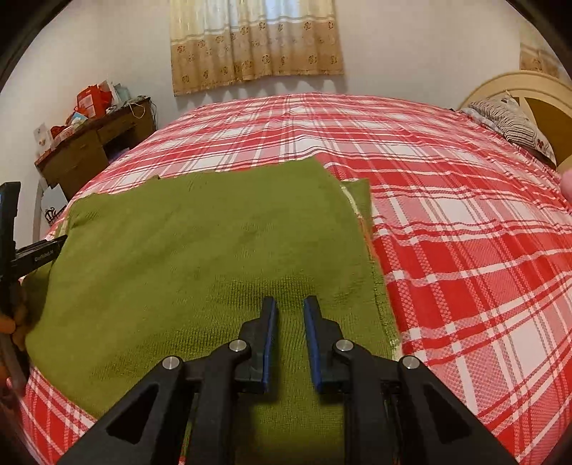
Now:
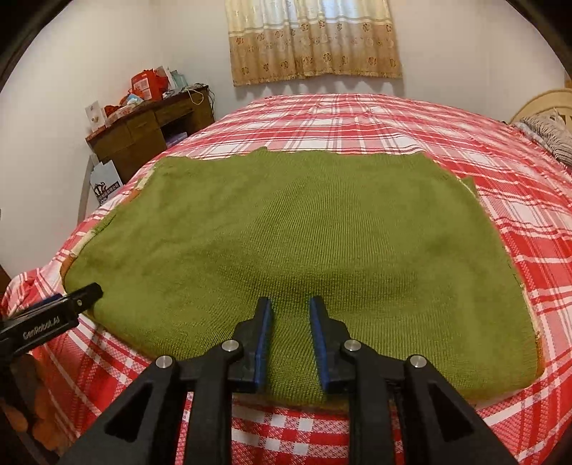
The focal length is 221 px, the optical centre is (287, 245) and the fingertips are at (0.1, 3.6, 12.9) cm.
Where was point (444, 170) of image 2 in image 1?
[332, 176]
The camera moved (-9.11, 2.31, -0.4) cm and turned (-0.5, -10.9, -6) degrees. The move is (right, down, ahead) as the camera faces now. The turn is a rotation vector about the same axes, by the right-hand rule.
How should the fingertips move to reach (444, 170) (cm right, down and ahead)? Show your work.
Match in image 1: (332, 176)
Lens distortion: too large to triangulate
Depth: about 19.6 cm
Right of the camera: about 18.1 cm
Down from the camera: about -8.8 cm
Offset = (right, down, depth) - fingertips = (18.1, -8.8, 19.6) - (0.1, 3.6, 12.9) = (18.0, -12.4, 6.7) cm
If I closed now, would that point be between the fingertips? no
